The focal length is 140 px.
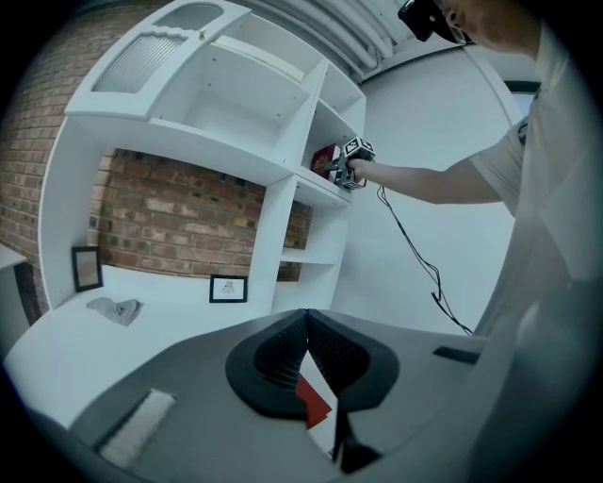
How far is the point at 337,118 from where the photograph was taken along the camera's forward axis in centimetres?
46.6

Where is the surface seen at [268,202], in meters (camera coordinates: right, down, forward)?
(-0.139, -0.148, 0.527)

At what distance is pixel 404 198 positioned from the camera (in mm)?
706

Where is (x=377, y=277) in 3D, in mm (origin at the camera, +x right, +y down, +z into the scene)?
(435, 221, 780)

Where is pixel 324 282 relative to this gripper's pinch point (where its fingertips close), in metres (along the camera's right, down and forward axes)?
(0.081, 0.131, 0.500)

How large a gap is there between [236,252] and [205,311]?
28.7 cm

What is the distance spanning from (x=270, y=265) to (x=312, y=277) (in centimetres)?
30.1

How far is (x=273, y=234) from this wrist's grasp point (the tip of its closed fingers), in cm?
35.7

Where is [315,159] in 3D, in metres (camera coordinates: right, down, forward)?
(0.055, -0.412, 0.666)

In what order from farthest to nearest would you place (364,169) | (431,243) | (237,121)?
(431,243), (237,121), (364,169)

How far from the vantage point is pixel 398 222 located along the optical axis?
71.7 cm

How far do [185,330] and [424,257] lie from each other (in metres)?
1.019

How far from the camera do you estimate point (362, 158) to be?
1.386ft

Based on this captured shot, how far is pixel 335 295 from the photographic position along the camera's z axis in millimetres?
980

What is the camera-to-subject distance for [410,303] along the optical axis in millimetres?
614

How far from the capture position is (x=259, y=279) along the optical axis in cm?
48.7

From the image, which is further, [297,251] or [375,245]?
[375,245]

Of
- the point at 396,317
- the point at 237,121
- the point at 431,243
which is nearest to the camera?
the point at 237,121

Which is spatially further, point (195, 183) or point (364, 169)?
point (195, 183)

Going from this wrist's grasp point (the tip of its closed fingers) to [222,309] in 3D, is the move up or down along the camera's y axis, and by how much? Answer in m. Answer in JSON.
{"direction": "down", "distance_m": 0.207}

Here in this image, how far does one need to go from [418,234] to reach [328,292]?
0.564m

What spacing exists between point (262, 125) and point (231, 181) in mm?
286

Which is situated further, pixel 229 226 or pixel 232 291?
pixel 229 226

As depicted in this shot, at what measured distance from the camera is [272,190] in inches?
20.15

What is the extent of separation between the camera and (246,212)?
62.2 centimetres

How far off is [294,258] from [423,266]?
2.166ft

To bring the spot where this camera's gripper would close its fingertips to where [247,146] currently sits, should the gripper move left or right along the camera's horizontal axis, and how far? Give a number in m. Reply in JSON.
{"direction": "left", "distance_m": 0.152}
